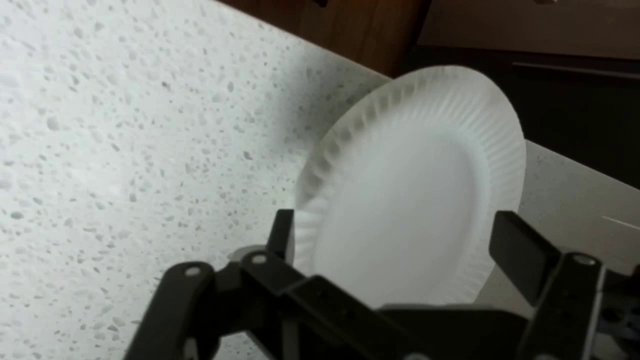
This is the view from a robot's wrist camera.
### Which is further into the scene, point column 591, row 310 or point column 449, row 78?
point column 449, row 78

### Depth-wise, which is further back, point column 446, row 114 or point column 270, row 138?
point column 446, row 114

### Tell me the distance from the viewpoint to the white paper plate located at column 405, row 175. Use cm. Leave out the unit.
22.6

